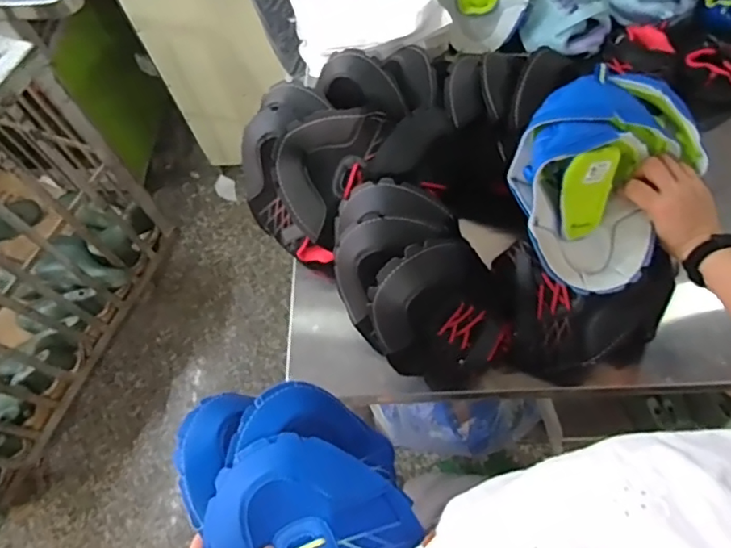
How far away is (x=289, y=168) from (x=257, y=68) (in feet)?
2.43

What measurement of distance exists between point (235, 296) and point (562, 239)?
119.1 cm

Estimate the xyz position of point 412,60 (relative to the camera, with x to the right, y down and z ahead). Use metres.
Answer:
(0.063, -0.283, 0.713)

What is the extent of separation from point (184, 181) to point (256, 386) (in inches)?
28.29

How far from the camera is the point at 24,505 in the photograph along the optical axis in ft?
4.66

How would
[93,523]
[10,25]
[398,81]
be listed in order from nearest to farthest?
[398,81] < [10,25] < [93,523]

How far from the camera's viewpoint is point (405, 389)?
26.76 inches

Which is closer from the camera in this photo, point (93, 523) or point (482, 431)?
point (482, 431)

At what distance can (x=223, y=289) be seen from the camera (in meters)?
1.62

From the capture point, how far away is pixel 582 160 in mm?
539

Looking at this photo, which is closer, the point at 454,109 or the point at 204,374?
the point at 454,109

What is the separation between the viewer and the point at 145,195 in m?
1.33

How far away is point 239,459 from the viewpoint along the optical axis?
0.48 m

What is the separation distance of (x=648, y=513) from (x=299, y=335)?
495 mm

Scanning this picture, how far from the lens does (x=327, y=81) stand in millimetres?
702

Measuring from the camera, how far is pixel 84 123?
1080 millimetres

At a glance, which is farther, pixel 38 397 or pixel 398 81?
pixel 38 397

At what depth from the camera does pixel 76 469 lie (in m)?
1.48

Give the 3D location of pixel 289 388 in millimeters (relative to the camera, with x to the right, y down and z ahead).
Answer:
(-70, 106, 525)

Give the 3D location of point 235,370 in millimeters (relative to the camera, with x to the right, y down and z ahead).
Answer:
(-352, 258, 1536)

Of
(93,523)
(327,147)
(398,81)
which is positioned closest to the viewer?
(327,147)

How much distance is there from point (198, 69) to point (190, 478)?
1.13 meters

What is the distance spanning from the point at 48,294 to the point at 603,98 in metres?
1.11
